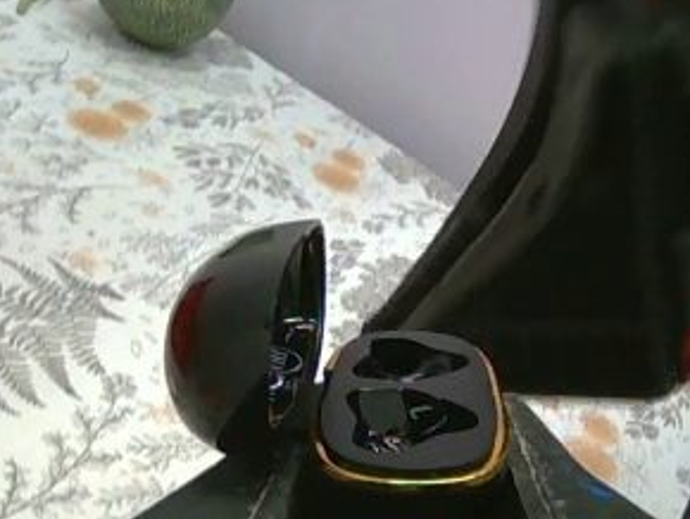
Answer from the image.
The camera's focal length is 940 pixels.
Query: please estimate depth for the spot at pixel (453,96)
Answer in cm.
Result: 83.8 centimetres
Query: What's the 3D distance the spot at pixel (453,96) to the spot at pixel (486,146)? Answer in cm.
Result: 5.4 centimetres
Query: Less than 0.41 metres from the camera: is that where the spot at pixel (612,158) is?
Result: yes
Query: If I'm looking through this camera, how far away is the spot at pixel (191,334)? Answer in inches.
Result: 3.9 inches
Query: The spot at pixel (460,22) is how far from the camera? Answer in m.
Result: 0.815 metres
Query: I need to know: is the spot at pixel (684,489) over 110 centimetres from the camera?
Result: no
